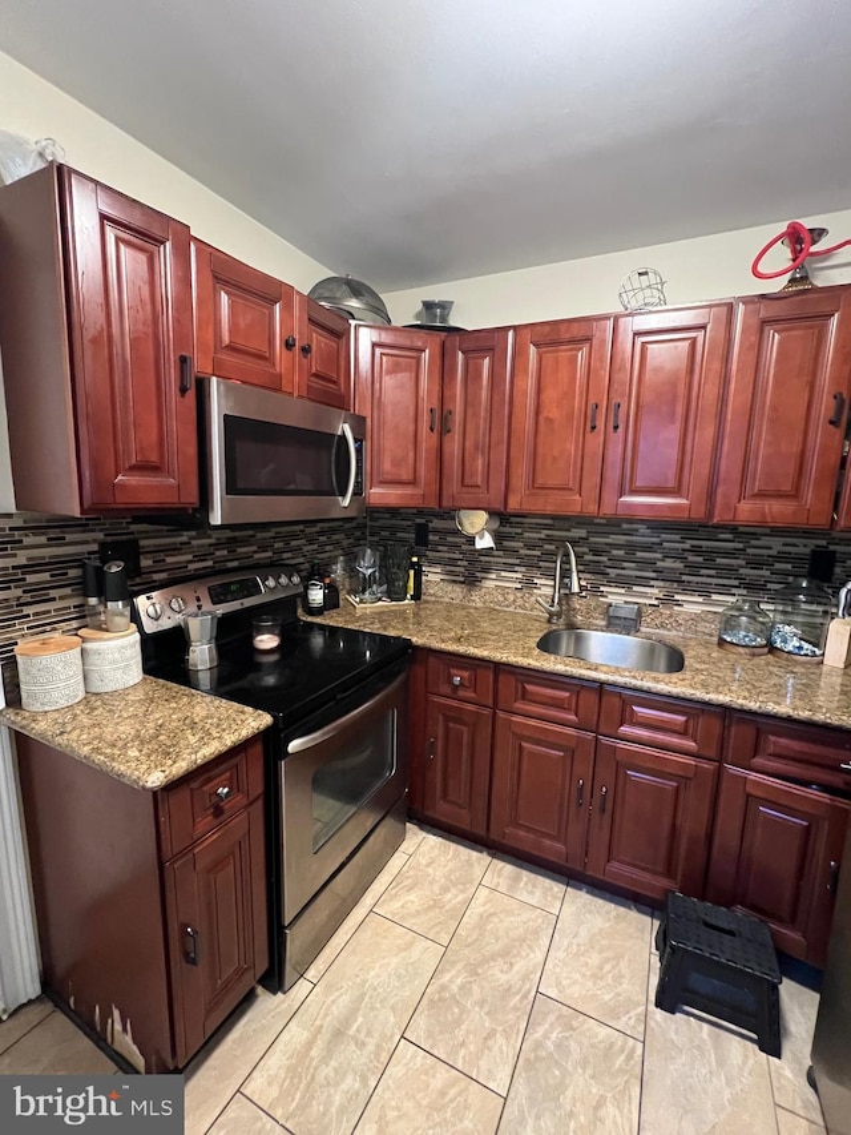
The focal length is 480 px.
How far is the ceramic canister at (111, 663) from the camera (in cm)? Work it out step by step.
Edges: (105, 630), (105, 694)
True span ≈ 16.6 cm
Span in pixels = 694 - 630 = 64 px
Distance from the camera = focal length * true span / span in pixels = 480 * 16.6 / 64 = 124.5 cm
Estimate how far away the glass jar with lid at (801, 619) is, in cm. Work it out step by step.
Edges: (801, 578), (801, 658)
True span ≈ 29.8 cm
Span in pixels = 658 - 578 = 80 px
Distance from the camera = focal length * true span / span in pixels = 480 * 29.8 / 80 = 178.8 cm
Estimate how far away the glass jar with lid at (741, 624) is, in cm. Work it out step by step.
Edges: (747, 600), (748, 653)
True span ≈ 20.4 cm
Span in pixels = sqrt((748 - 747)^2 + (653 - 600)^2) = 53 px
Distance from the camera = focal length * true span / span in pixels = 480 * 20.4 / 53 = 184.8 cm
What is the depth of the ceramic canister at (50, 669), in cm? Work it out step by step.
Edges: (50, 635), (50, 711)
True span ≈ 18.4 cm
Span in pixels = 711 - 635 = 76 px
Distance from the camera = focal length * true span / span in pixels = 480 * 18.4 / 76 = 116.2 cm
